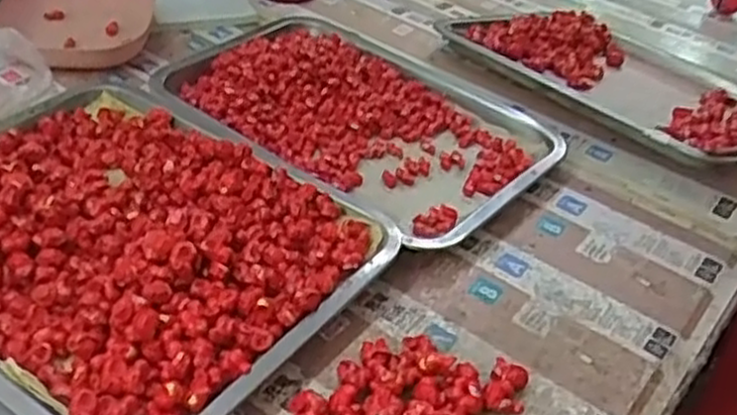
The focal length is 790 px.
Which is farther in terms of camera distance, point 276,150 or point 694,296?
point 276,150

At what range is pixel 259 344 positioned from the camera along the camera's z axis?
44.5 centimetres

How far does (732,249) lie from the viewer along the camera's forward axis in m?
0.601

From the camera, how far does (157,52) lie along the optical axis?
730mm

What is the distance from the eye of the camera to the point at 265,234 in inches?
20.31

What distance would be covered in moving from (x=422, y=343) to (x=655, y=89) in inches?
18.23

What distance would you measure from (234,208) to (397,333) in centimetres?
13.7

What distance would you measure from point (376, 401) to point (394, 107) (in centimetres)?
30.9

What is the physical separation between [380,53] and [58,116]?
0.296 meters

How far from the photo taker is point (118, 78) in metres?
0.688

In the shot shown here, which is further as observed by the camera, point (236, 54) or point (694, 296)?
point (236, 54)

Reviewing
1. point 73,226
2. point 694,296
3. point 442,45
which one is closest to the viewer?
point 73,226

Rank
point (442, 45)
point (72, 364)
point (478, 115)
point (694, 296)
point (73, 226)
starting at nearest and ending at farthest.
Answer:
point (72, 364), point (73, 226), point (694, 296), point (478, 115), point (442, 45)

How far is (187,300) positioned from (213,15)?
0.416 meters

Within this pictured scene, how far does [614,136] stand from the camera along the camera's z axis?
69.1 cm

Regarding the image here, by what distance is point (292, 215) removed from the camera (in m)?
0.530

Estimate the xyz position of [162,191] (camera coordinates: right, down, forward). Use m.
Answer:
(-0.145, -0.011, 0.547)

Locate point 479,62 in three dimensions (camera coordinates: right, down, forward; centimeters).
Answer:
(10.3, -13.5, 74.7)

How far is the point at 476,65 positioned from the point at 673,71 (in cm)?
23.5

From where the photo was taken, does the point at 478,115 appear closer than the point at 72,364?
No

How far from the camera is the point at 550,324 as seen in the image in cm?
51.7

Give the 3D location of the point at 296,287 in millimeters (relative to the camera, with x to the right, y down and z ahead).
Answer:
(-43, 48, 472)

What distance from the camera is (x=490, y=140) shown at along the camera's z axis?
66.2cm
